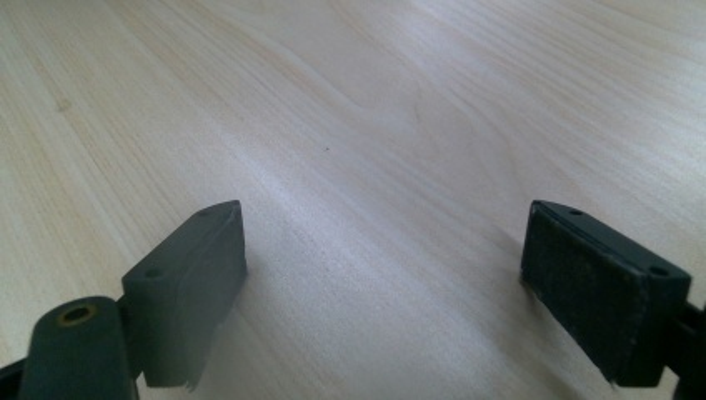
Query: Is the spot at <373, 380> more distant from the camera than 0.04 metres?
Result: yes
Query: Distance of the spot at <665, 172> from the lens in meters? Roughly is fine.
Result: 0.12 metres
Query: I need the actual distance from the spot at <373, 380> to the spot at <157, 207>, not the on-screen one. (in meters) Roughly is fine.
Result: 0.08 metres
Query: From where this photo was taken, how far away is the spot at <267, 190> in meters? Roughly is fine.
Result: 0.12 metres
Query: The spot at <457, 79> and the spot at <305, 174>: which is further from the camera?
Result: the spot at <457, 79>
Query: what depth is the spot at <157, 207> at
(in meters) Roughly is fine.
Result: 0.11 metres
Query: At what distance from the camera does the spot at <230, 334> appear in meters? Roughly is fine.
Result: 0.09 metres
